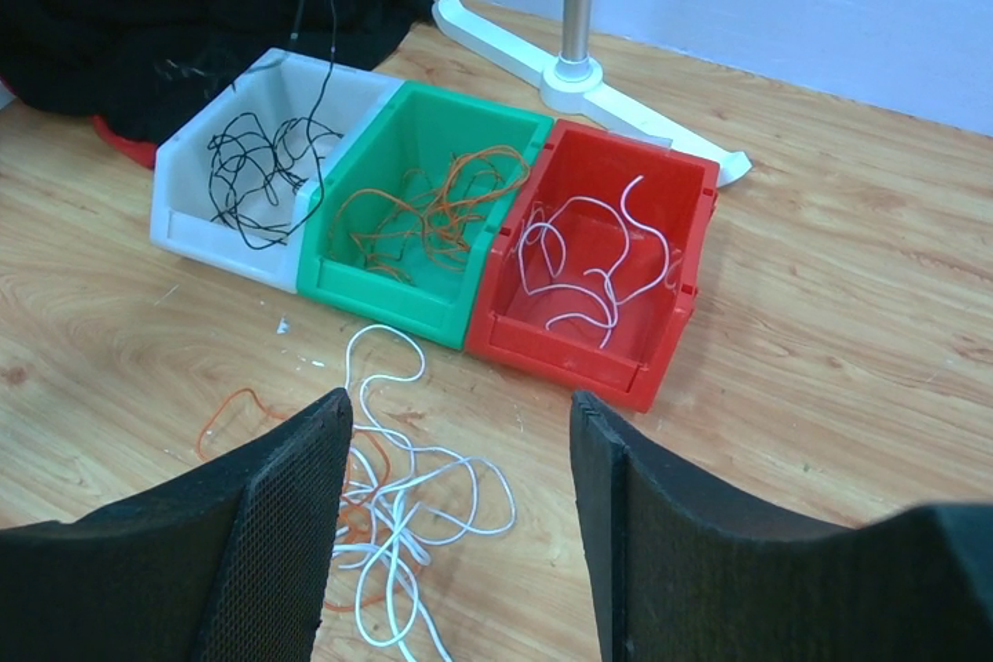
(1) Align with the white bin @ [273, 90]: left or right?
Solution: left
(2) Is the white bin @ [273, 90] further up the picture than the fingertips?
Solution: yes
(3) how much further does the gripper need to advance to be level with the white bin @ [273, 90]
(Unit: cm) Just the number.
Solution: 37.3
